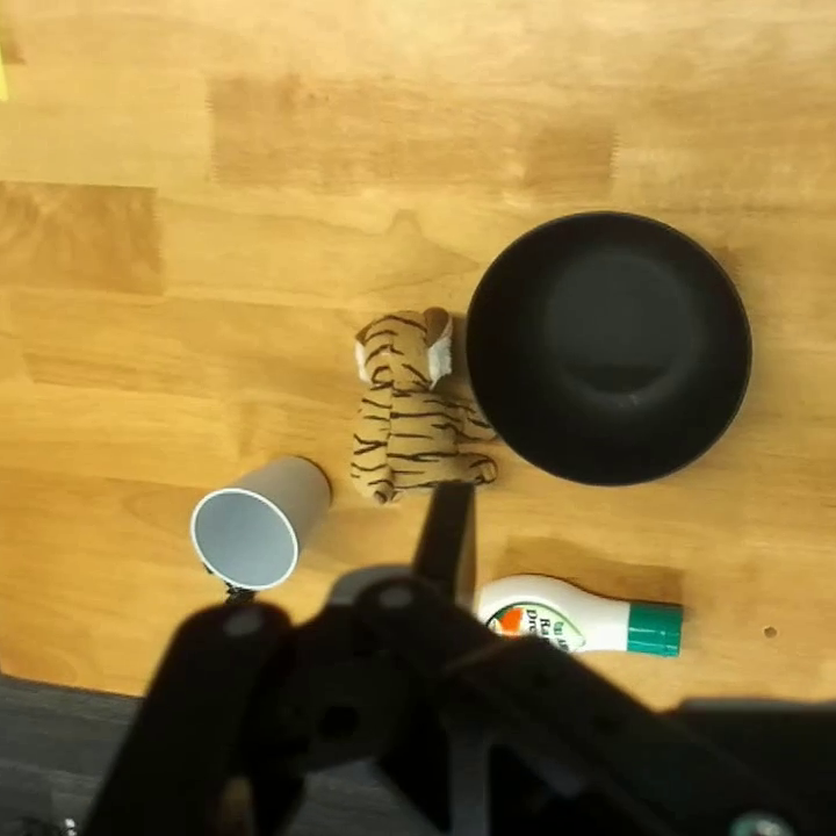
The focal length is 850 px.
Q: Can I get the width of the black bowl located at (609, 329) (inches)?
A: 6.8
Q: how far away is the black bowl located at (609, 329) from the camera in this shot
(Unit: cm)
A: 56.4
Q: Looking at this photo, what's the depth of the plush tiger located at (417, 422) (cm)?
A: 54.0
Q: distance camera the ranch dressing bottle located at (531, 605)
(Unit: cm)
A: 61.7
